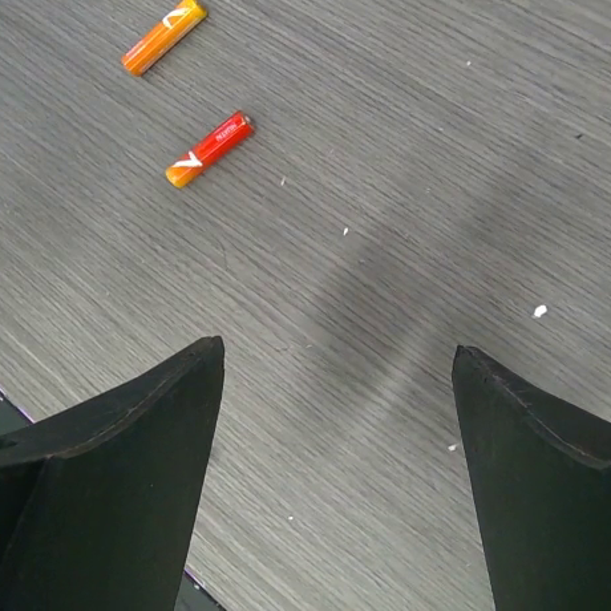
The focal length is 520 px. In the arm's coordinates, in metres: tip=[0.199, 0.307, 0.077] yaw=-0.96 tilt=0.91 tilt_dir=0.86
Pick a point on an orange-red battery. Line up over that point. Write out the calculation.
Orange-red battery: at (235, 129)
Spot straight below the gripper: (385, 336)
Offset right in the image ≈ -0.060 m
Offset up in the image ≈ 0.083 m
Image right, in the arm's axes = (cos(yaw), sin(yaw)) = (cos(-0.96), sin(-0.96)) = (0.574, -0.819)
Image up, in the arm's axes = (-sin(yaw), cos(yaw)) = (0.819, 0.574)
Move = offset right × image right + offset up × image up = -0.060 × (0.574, -0.819) + 0.083 × (0.819, 0.574) = (0.034, 0.097) m
Target = tip + move = (0.199, 0.307) + (0.034, 0.097) = (0.233, 0.404) m
Length of the move = √(0.034² + 0.097²) = 0.103 m
Lined up before the move (within 0.02 m)? 0.103 ≥ 0.02, so no
